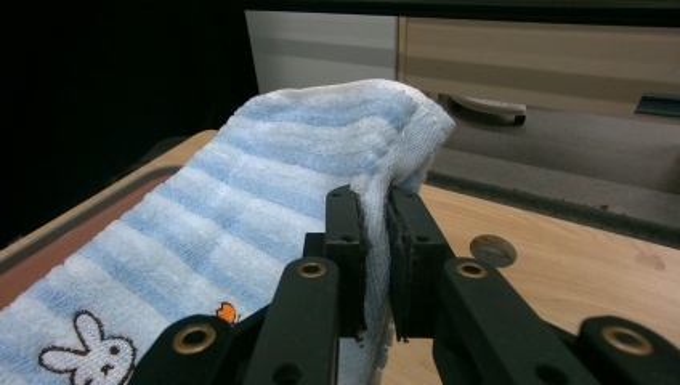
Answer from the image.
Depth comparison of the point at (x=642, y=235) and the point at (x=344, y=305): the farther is the point at (x=642, y=235).
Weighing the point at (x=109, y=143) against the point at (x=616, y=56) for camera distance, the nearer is the point at (x=616, y=56).
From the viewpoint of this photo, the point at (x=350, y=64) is 1449 mm away.
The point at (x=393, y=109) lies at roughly 124 mm from the camera.
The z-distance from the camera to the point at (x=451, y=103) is 1968 mm.
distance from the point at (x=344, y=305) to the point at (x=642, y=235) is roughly 1463 mm
